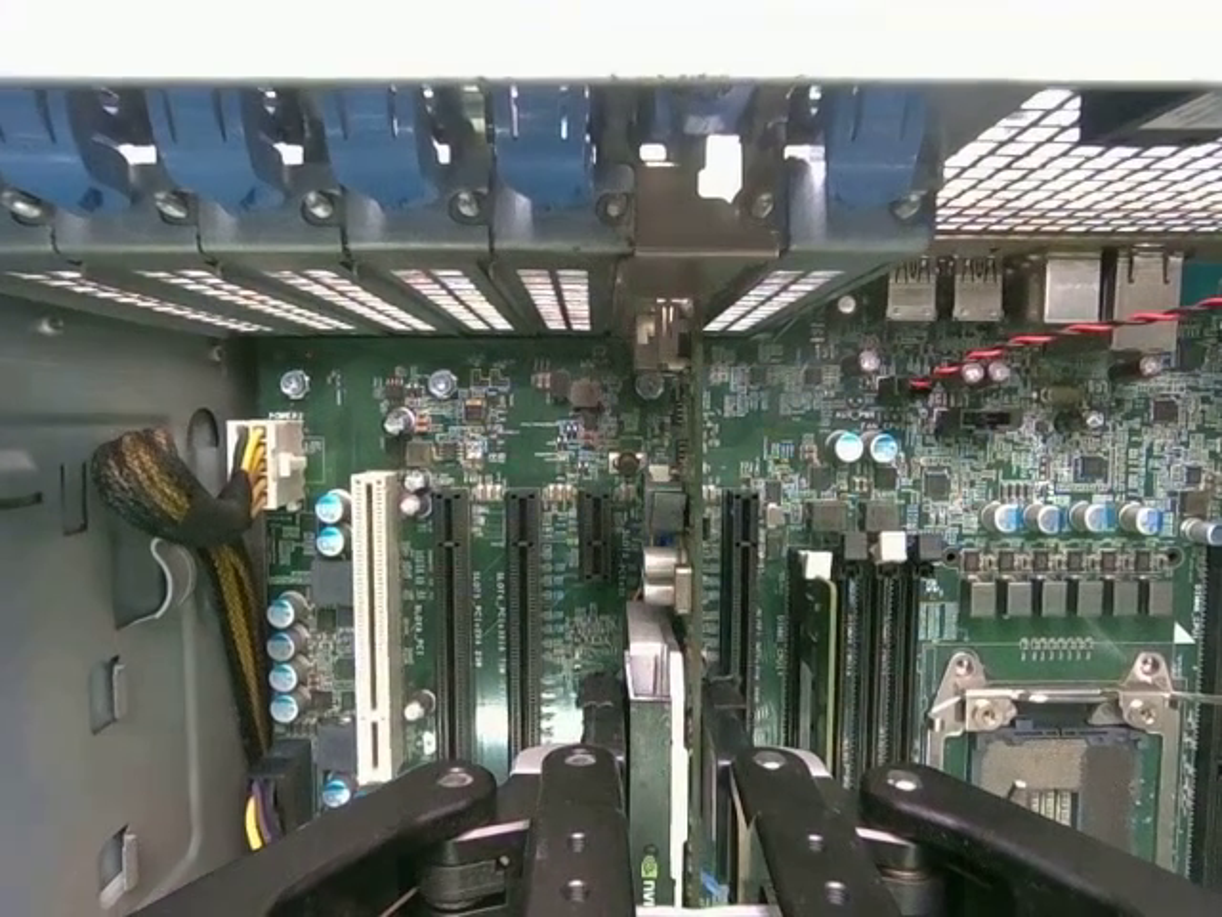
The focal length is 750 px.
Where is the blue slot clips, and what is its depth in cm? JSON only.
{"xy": [543, 153], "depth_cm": 9.0}
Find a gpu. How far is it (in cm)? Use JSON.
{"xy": [652, 736], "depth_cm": 13.4}
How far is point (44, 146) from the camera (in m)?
0.089
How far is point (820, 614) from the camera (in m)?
0.195
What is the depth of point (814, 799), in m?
0.093
